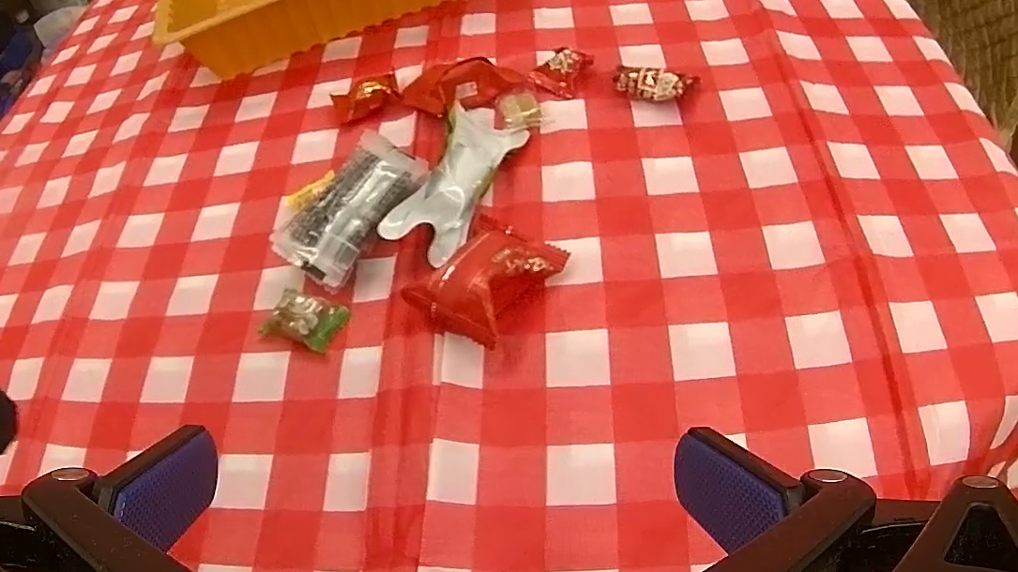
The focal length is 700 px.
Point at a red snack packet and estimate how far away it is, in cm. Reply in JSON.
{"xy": [465, 298], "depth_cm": 30.9}
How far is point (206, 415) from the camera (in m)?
0.330
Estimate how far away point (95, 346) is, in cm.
37.2
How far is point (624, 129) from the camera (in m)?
0.396
